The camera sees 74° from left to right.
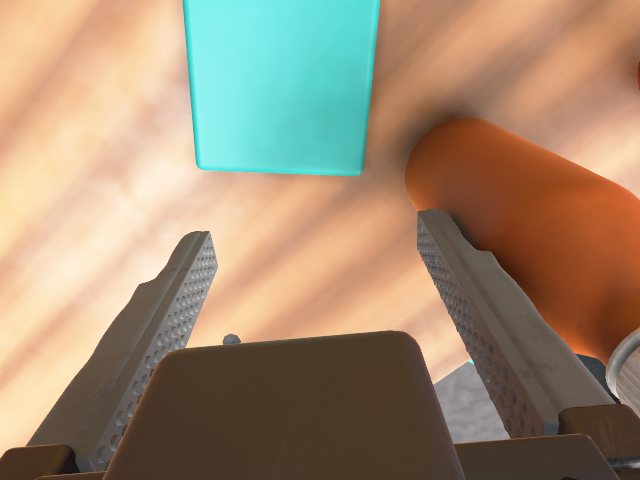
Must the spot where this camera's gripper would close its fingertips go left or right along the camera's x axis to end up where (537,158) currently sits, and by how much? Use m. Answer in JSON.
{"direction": "right", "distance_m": 0.078}

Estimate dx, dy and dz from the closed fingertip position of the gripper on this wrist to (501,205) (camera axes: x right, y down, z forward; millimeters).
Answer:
(60, -11, -34)

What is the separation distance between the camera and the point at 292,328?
11.08 inches

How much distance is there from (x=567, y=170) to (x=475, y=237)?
35 millimetres

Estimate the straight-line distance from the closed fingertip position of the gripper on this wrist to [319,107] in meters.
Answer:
0.078

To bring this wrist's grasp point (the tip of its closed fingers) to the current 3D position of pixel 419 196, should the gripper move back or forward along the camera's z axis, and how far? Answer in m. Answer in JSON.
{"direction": "forward", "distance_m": 0.034}

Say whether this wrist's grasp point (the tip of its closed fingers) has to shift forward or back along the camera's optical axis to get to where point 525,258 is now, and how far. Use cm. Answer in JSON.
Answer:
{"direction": "back", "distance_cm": 4.6}

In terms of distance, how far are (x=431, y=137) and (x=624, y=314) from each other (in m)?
0.132

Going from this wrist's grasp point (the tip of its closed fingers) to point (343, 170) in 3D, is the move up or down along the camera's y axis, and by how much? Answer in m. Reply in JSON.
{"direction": "up", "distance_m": 0.037}

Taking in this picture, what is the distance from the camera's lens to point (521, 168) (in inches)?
5.66

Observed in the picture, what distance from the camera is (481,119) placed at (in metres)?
0.216

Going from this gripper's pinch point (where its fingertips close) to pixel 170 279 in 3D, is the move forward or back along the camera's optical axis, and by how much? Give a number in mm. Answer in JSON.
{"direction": "back", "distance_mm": 37}

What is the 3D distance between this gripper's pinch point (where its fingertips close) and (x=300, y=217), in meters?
0.079

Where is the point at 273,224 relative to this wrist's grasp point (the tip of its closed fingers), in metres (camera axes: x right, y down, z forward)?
(-0.025, -0.009, 0.079)

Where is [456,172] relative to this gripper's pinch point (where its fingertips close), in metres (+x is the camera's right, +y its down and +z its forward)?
(0.057, -0.027, 0.002)

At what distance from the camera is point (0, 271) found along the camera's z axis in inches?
10.07

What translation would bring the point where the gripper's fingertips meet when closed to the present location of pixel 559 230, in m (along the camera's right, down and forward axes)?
(0.070, -0.002, -0.050)

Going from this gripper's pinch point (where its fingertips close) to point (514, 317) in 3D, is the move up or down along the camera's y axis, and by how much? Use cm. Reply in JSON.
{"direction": "down", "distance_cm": 1.8}

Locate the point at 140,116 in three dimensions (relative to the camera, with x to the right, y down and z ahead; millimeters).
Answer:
(-93, -64, 218)
